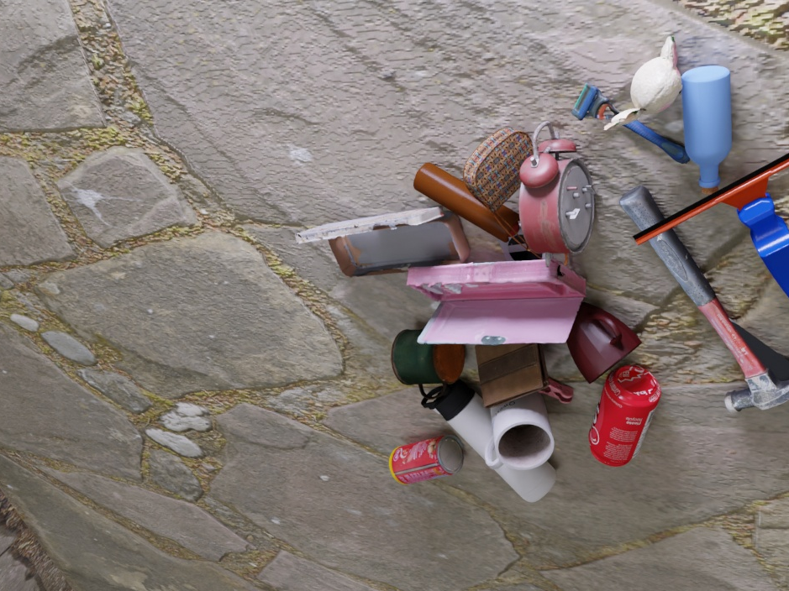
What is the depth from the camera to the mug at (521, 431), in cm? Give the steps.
Edge pixels: (523, 396), (523, 469)
Real size across the view ~ 10.7 cm
Size in pixels = 469 - 396 = 73 px
Focal length ~ 770 px
Depth = focal length * real size / size in pixels = 770 * 10.7 / 73 = 112.9 cm
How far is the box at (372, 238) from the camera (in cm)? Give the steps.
Edge pixels: (299, 243), (460, 220)
Real size across the view ~ 22.3 cm
Size in pixels = sqrt((460 - 299)**2 + (243 - 220)**2) = 163 px
Depth = focal length * real size / size in pixels = 770 * 22.3 / 163 = 105.3 cm
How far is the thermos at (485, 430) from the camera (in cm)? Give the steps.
Edge pixels: (420, 387), (539, 499)
Real size across the view ~ 25.9 cm
Size in pixels = sqrt((539 - 420)**2 + (499 - 387)**2) = 163 px
Depth = focal length * real size / size in pixels = 770 * 25.9 / 163 = 122.3 cm
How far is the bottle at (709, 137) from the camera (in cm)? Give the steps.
Edge pixels: (704, 66), (709, 192)
Real size across the view ~ 13.3 cm
Size in pixels = sqrt((709 - 704)**2 + (192 - 66)**2) = 126 px
Depth = focal length * real size / size in pixels = 770 * 13.3 / 126 = 81.3 cm
